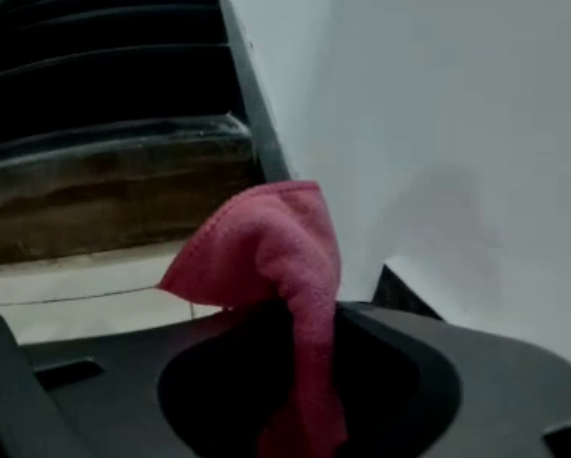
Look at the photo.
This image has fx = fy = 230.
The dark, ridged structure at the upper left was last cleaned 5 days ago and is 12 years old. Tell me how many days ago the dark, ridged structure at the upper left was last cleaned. It was last cleaned 5 days ago.
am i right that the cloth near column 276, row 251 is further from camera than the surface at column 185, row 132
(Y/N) N
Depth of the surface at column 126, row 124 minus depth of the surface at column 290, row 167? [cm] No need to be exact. In this image, the surface at column 126, row 124 is behind the surface at column 290, row 167 by roughly 13cm.
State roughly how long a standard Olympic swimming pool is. A standard Olympic swimming pool is 50 metres long.
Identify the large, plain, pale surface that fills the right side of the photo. A white wall
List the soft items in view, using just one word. Cloth
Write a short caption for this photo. A pinkish-red cloth hangs in a dark gripper near a white wall and a dark, ridged structure.
